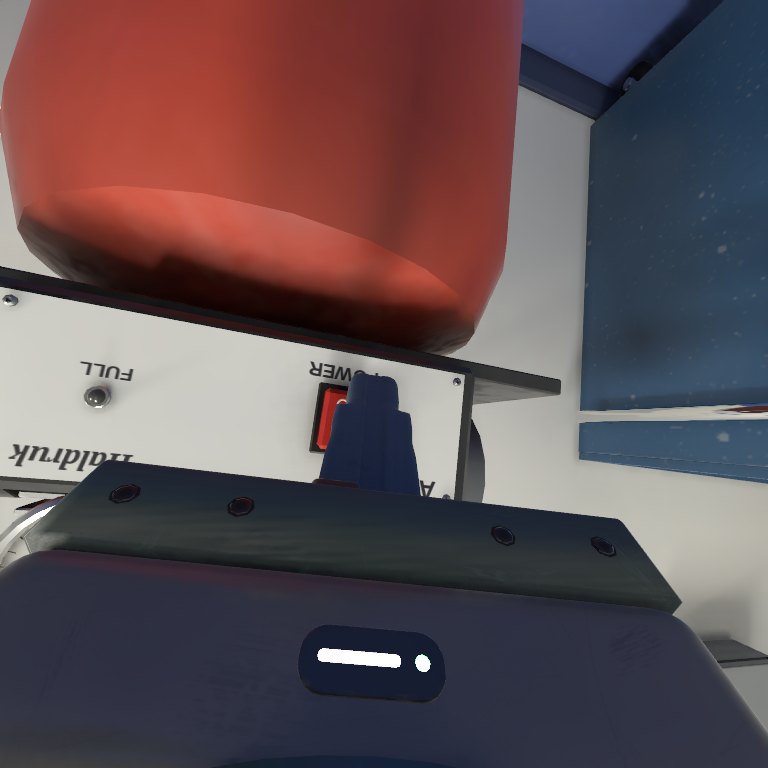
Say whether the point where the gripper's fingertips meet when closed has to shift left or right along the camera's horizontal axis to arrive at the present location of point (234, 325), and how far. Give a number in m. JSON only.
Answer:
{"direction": "left", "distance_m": 0.069}

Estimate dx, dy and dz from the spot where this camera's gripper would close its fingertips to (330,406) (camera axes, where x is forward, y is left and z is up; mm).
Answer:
(13, 21, -6)

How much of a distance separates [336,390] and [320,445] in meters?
0.03

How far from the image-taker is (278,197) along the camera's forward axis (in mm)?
171

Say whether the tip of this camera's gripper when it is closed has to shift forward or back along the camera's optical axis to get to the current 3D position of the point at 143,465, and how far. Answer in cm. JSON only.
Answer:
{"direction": "back", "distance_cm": 9.1}

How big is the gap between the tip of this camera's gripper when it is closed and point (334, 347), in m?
0.04

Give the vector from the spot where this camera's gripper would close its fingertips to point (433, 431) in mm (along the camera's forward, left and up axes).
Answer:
(39, -33, -22)

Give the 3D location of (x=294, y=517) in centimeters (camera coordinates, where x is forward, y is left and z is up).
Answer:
(6.7, 1.7, -2.5)

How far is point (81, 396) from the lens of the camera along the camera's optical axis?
155 millimetres

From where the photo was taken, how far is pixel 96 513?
61 millimetres

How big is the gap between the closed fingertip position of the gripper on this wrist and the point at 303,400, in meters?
0.04

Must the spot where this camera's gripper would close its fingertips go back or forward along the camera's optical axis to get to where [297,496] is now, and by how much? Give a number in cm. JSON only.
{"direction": "back", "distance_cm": 9.2}

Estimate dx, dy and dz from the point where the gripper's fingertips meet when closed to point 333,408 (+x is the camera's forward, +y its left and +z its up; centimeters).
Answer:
(1.4, 1.9, -0.7)

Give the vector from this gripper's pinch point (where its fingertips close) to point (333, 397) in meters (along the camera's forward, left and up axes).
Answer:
(0.014, 0.019, -0.002)

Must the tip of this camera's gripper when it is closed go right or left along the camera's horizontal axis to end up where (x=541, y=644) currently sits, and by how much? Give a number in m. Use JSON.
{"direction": "right", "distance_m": 0.028}

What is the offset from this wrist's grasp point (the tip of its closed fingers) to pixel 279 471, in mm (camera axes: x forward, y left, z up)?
(12, 45, -38)

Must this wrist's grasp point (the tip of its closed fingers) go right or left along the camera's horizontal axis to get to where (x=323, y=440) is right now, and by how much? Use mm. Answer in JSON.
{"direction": "left", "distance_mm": 24}

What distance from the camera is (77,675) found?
0.04 meters
